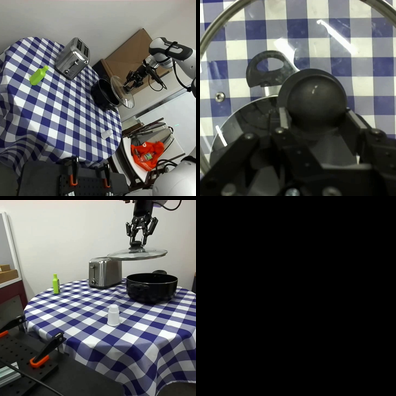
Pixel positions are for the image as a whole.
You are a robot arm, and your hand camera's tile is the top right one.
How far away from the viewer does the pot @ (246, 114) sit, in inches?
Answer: About 8.2 in.
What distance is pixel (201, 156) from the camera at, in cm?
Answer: About 20.2 cm.
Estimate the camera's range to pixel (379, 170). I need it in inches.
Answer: About 3.6 in.
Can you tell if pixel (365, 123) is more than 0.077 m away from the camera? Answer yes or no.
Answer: Yes.
